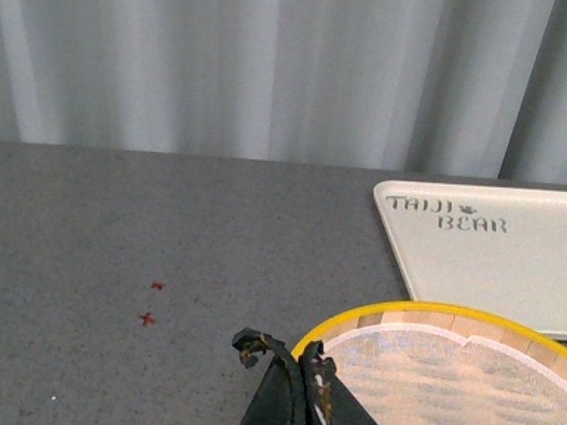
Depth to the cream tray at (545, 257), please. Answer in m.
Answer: about 0.614 m
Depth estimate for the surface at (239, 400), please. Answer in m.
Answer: about 0.398 m
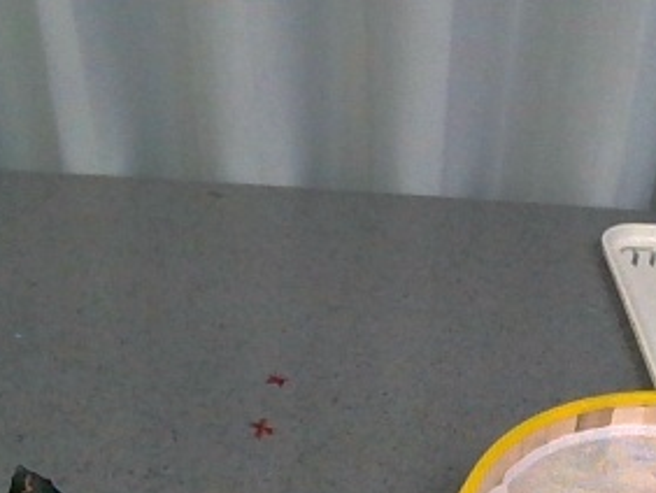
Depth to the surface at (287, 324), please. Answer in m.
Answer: about 0.598 m
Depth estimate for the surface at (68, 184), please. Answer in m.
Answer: about 0.813 m
